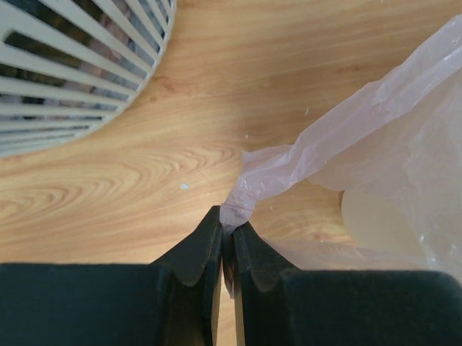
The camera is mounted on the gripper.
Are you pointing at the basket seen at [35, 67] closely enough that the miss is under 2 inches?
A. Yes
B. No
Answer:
B. No
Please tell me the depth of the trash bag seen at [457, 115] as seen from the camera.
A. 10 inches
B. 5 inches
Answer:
A. 10 inches
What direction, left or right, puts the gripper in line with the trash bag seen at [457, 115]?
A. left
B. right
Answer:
B. right
